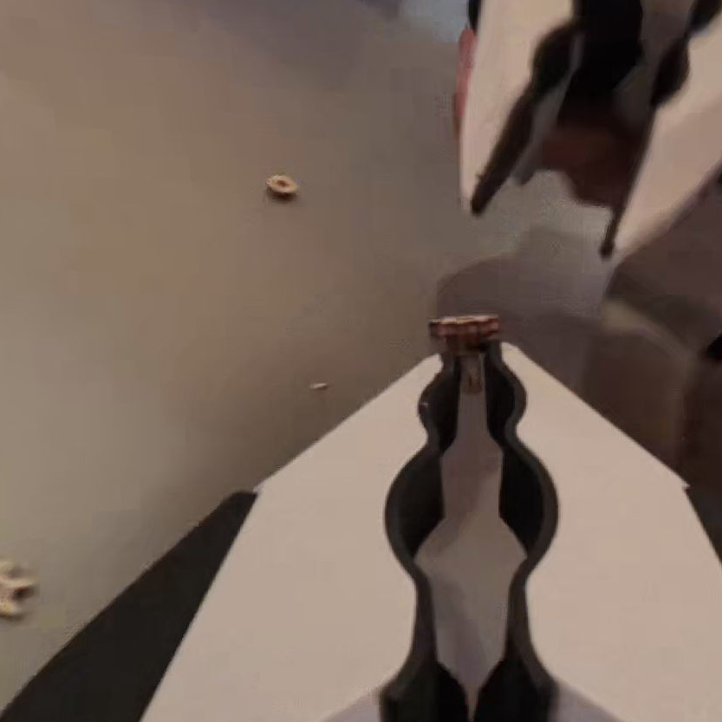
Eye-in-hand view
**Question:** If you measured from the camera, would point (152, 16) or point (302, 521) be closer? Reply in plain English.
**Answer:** Comparing point (152, 16) and point (302, 521), the smaller distance from the camera belongs to point (302, 521).

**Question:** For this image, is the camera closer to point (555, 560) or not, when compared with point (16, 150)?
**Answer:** Yep

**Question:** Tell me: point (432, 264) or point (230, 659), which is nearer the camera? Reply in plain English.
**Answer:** Checking point (432, 264) against point (230, 659), the one with less depth is point (230, 659).

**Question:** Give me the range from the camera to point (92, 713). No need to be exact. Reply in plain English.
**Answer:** From the lens, point (92, 713) is about 7cm away.

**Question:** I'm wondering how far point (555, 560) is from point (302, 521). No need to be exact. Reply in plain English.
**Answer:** The straight-line distance between point (302, 521) and point (555, 560) is 3cm.

